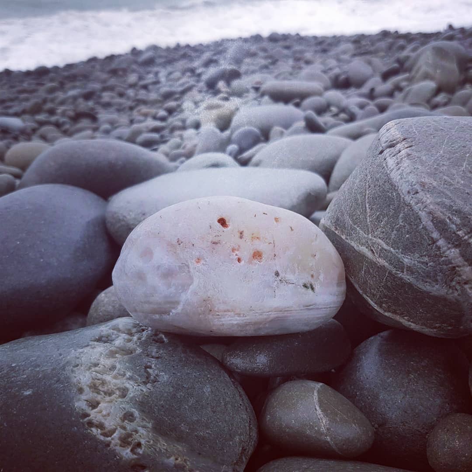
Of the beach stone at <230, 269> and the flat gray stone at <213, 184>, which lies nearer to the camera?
The closer one is the beach stone.
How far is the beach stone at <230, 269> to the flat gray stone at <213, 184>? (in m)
Around 0.112 meters, point to point.
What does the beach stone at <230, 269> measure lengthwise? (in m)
Best guess, 0.083 meters.
